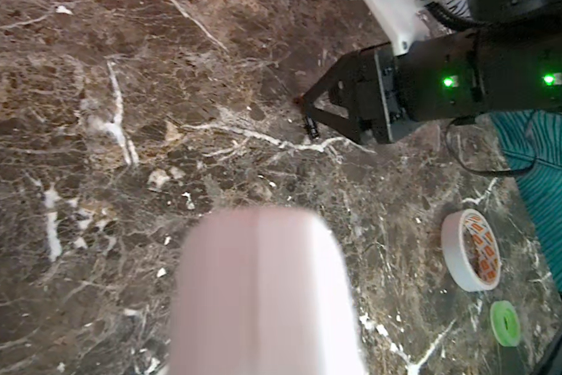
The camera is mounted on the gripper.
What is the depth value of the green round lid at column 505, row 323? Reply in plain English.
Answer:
The green round lid at column 505, row 323 sits about 0.527 m away.
